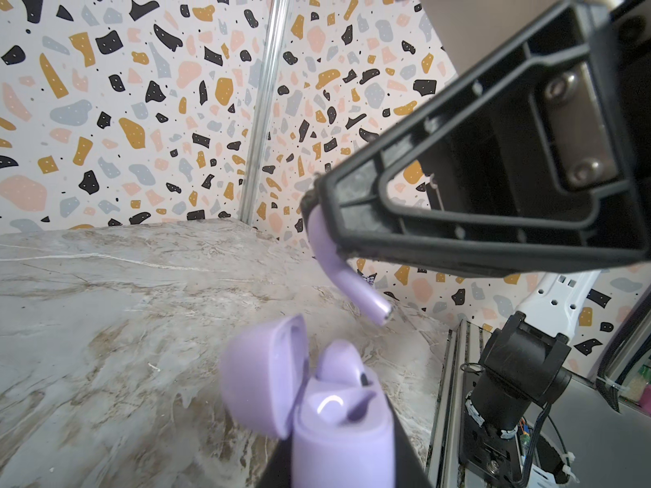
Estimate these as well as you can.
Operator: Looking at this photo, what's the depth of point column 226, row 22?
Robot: 70.2 cm.
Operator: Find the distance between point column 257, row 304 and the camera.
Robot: 49.4 cm.
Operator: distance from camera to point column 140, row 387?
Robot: 29.5 cm.
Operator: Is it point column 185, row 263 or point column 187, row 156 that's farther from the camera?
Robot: Point column 187, row 156.
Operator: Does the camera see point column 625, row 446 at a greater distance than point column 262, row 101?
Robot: Nope.
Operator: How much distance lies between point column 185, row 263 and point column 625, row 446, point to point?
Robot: 82.5 cm.
